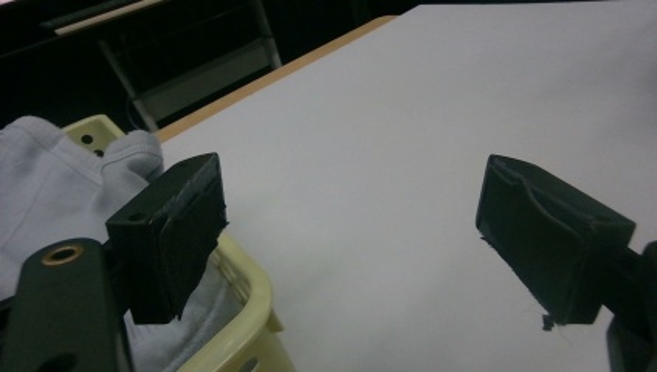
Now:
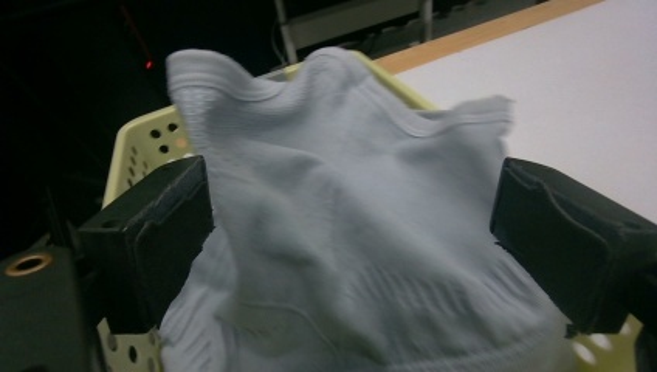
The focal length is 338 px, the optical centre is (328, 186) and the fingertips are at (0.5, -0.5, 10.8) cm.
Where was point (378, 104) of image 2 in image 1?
[69, 163]
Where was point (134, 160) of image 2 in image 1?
out of view
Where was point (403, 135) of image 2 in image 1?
[96, 187]
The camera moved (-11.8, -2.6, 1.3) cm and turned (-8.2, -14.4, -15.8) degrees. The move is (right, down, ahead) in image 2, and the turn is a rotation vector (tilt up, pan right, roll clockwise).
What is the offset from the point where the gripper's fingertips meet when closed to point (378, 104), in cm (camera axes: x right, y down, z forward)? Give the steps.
Match in image 1: (69, 163)
Lens distortion: small
With the camera's turn undone = (69, 163) rotated by (8.2, 14.4, 15.8) degrees = (197, 68)
Shift in x = 197 − 378 = -181 px
Pixels from centre = 197 − 328 = -131 px
Depth = (focal length × move right − pixels from centre × move ahead) ÷ shift = (338 × (-11.8) − (-131) × 1.3) ÷ (-181) = (-3988.4 − (-170.3)) ÷ (-181) = -3818.1 ÷ (-181) = 21.1 cm
Right of the camera = (x − centre x) × depth ÷ focal length = (378 − 328) × 21.1 ÷ 338 = 3.1 cm
Down from the camera = (y − centre y) × depth ÷ focal length = (104 − 186) × 21.1 ÷ 338 = -5.1 cm
Offset = (right, down, depth) − fingertips = (3.1, -5.1, 21.1) − (0.5, -0.5, 10.8) = (2.6, -4.6, 10.3) cm
Between the fingers? no
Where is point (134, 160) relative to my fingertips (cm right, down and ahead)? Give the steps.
Match in image 1: out of view, so can't triangulate
Depth by eye ≈ 25.8 cm
Right of the camera ≈ -15.0 cm
Down from the camera ≈ -2.0 cm
Offset = (right, down, depth) − fingertips = (-15.0, -2.0, 25.8) − (0.5, -0.5, 10.8) = (-15.5, -1.5, 15.0) cm
Between the fingers? no
